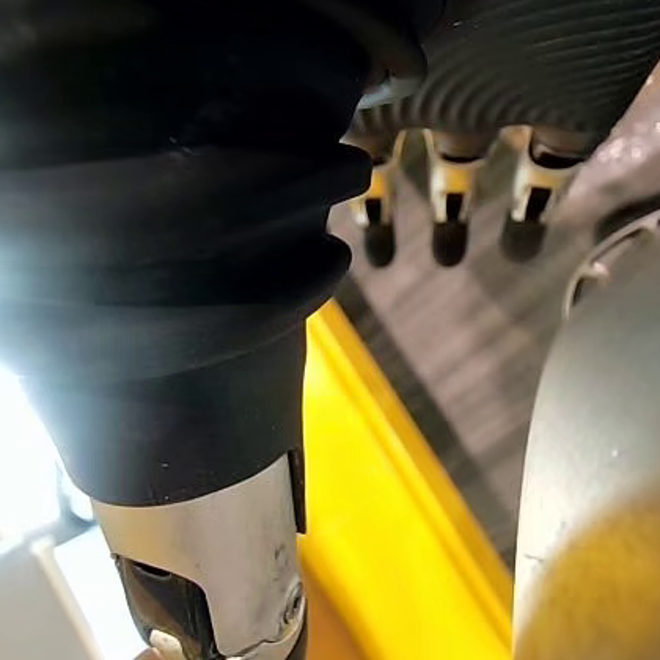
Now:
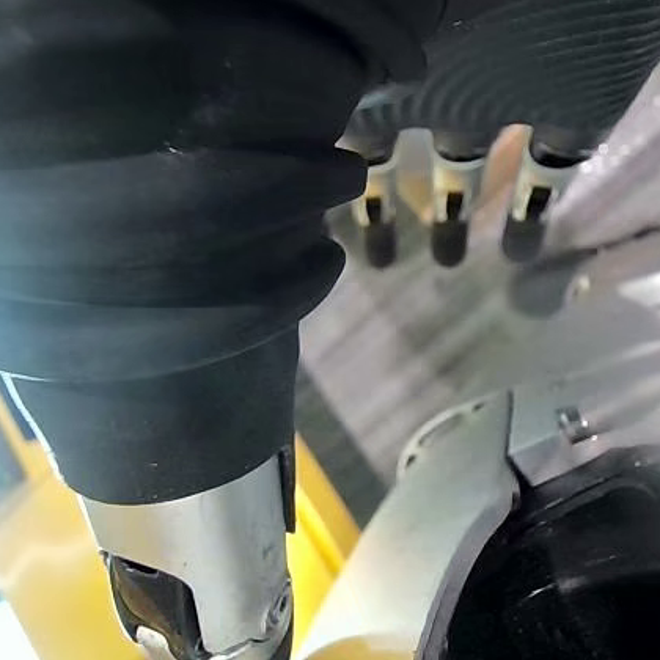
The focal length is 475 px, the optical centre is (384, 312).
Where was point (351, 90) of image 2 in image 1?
on the gripper
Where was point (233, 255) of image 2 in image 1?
on the gripper
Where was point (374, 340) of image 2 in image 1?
[449, 286]
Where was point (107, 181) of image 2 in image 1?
on the gripper
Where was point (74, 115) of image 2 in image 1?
on the gripper
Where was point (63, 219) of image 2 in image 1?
on the gripper
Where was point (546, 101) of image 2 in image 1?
on the gripper
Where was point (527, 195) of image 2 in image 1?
on the gripper
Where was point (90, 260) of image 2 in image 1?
on the gripper
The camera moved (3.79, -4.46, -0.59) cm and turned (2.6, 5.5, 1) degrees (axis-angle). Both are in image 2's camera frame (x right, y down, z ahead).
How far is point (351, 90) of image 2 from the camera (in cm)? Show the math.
In image 1: it moves with the camera, so can't triangulate
Depth ≈ 6.3 cm
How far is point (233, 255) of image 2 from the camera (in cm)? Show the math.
In image 1: it moves with the camera, so can't triangulate
Depth ≈ 6.2 cm
